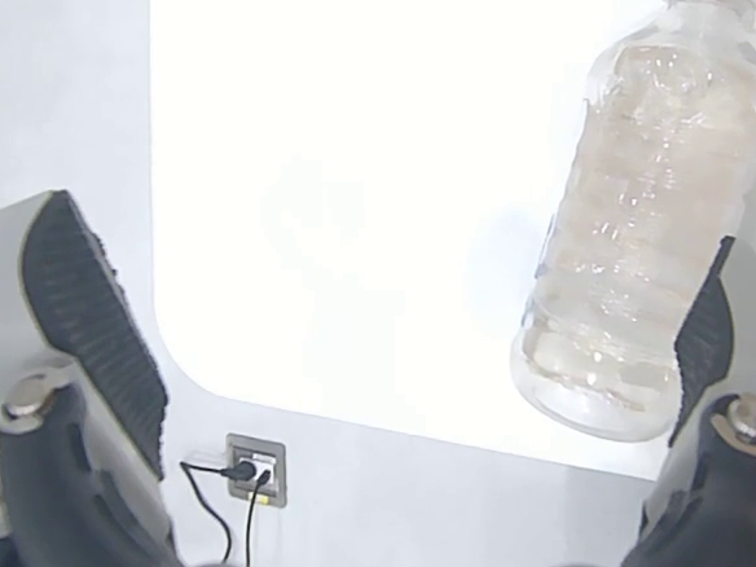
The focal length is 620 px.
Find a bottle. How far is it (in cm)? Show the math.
Position in the image: (681, 100)
Edge pixels: (576, 153), (742, 210)
Span in pixels = sqrt((742 - 576)^2 + (210 - 153)^2) = 176 px
Real span ≈ 5.7 cm
Depth = focal length * real span / span in pixels = 620 * 5.7 / 176 = 20.1 cm
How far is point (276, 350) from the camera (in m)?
0.33
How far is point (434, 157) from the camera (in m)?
0.29
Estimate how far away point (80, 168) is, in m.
1.10
